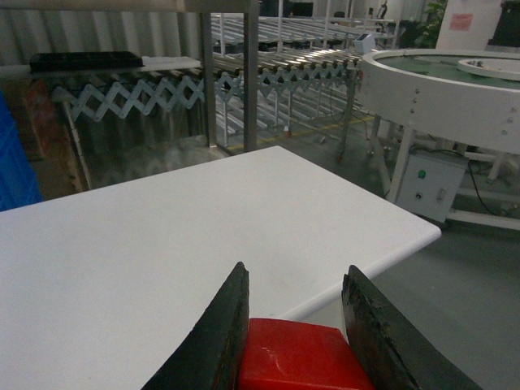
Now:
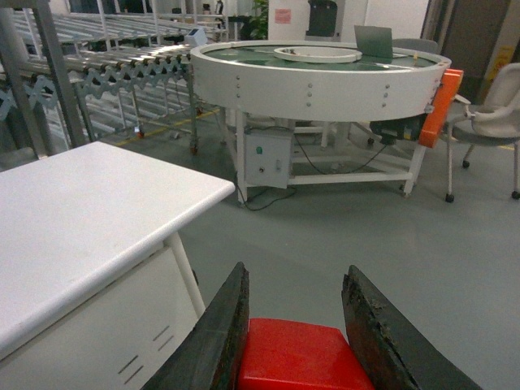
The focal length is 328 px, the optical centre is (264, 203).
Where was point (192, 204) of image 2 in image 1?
[394, 246]
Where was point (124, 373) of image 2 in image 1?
out of view
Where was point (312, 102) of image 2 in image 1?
[510, 130]
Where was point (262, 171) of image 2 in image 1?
[419, 197]
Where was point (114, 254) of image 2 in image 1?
[313, 292]
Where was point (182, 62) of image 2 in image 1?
[348, 67]
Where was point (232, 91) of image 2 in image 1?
[407, 105]
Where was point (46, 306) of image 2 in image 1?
hidden
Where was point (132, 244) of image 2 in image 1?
[332, 283]
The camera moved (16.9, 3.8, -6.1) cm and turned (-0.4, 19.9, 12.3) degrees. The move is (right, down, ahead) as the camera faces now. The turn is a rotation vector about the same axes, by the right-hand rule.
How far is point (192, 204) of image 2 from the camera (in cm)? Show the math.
In image 1: (394, 246)
Lens distortion: small
Corrected for the turn = (394, 246) rotated by (0.4, -19.9, -12.3) degrees = (280, 226)
Parallax in x = 280 − 192 = 88 px
Pixels from centre = 280 − 264 = 16 px
Depth = (focal length × move right − pixels from centre × move ahead) ÷ parallax = (328 × 16.9 − 16 × (-6.1)) ÷ 88 = (5543.2 − (-97.6)) ÷ 88 = 5640.8 ÷ 88 = 64.1 cm
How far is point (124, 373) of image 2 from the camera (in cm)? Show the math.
In image 1: out of view, so can't triangulate
Depth ≈ 68.7 cm
